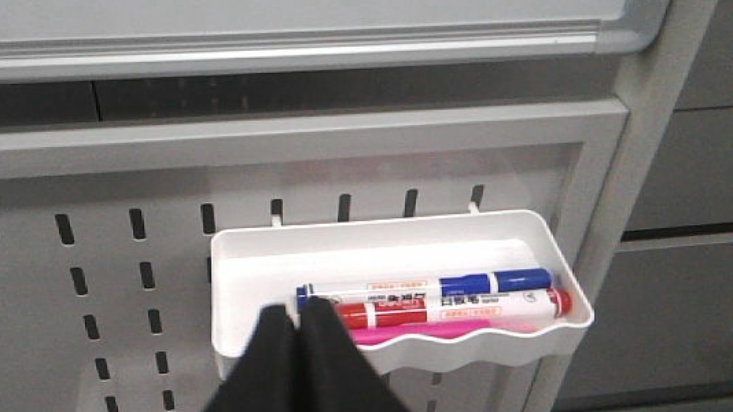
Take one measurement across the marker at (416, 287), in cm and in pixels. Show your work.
Actual size ≈ 14.4 cm
Edges: (297, 296), (551, 277)
Size in the image = √((551 - 297)² + (296 - 277)²) = 255 px
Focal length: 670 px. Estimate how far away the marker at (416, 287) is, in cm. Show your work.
Depth = focal length · actual size / size in the image = 670 · 14.4 / 255 = 37.8 cm
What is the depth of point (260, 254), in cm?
38.8
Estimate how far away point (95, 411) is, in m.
0.48
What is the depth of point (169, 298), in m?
0.42
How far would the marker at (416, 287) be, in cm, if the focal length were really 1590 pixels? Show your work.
Depth = focal length · actual size / size in the image = 1590 · 14.4 / 255 = 89.8 cm
